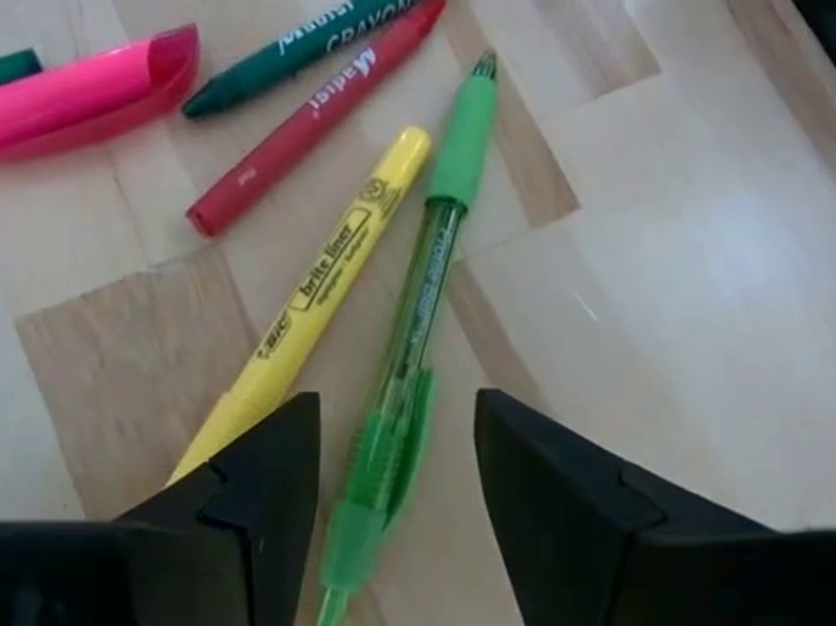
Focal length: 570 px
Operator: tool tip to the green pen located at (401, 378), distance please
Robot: 1.4 cm.
